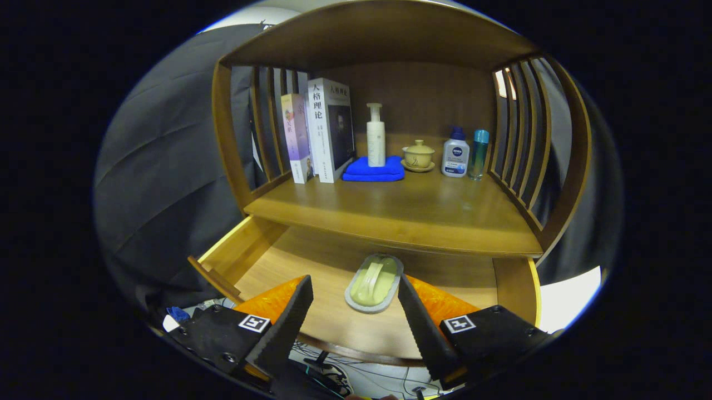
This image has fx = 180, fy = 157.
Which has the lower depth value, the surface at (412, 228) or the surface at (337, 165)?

surface at (412, 228)

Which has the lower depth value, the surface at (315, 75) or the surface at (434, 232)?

surface at (434, 232)

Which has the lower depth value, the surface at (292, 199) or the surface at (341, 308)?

surface at (341, 308)

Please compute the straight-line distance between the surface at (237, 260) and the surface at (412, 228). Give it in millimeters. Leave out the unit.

310

